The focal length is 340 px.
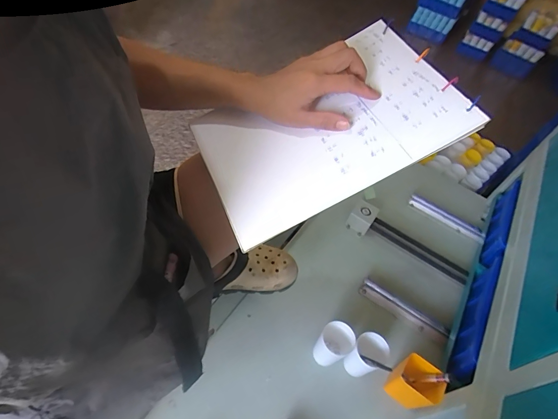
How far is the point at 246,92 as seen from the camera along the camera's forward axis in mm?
382

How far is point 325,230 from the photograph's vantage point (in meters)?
0.886

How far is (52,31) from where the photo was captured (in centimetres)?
19.4

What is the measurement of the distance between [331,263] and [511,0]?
7.980 feet

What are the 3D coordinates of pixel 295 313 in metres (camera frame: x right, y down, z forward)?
(0.037, 0.237, 0.770)

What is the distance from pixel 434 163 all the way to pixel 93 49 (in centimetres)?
118.1

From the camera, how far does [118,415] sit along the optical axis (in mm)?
381

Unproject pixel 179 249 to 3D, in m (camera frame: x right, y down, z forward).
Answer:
(-0.127, 0.050, 0.426)

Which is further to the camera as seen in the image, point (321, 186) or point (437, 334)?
point (437, 334)

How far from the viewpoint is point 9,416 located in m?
0.319

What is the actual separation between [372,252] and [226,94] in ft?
2.038

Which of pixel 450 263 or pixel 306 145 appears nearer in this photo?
pixel 306 145

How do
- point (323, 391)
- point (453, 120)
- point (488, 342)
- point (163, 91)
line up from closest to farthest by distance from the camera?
point (453, 120)
point (163, 91)
point (488, 342)
point (323, 391)

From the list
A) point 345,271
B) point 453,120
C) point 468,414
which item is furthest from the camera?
point 345,271

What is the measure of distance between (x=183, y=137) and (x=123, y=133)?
0.250 metres

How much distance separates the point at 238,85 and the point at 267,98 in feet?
0.121

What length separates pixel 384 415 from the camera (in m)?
0.651

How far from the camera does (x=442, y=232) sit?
37.48 inches

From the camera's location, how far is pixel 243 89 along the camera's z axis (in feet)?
1.258

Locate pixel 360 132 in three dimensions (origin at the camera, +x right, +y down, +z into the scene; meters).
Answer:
(0.092, -0.088, 0.384)

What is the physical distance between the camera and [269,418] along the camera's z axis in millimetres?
621

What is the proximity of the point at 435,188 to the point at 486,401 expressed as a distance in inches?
27.85

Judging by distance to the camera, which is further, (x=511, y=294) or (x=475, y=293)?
(x=475, y=293)
